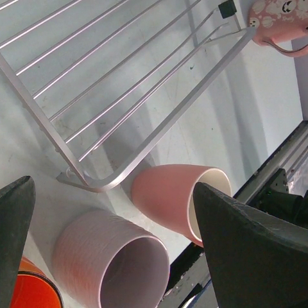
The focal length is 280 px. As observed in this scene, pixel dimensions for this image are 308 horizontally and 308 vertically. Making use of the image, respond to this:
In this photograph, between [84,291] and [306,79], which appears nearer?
[84,291]

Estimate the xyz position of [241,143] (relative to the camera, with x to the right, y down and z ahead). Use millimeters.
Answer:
(163, -20, 549)

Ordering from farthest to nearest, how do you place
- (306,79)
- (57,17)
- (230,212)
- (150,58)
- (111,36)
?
(306,79) > (150,58) > (111,36) > (57,17) > (230,212)

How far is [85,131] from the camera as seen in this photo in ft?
1.017

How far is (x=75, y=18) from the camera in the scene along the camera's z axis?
294 millimetres

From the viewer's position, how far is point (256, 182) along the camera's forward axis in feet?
1.960

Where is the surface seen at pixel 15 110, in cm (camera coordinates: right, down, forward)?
(-13.6, -4.3, 25.4)

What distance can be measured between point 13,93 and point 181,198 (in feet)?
0.648

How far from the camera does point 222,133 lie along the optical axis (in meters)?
0.502

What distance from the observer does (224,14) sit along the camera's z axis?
37.9 cm

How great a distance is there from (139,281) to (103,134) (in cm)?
17.0

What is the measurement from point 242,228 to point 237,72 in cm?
47.7

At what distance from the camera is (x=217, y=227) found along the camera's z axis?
0.384ft

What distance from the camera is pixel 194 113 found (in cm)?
44.5

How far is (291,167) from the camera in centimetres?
70.3

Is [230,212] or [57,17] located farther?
[57,17]

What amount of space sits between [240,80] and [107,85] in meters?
0.299

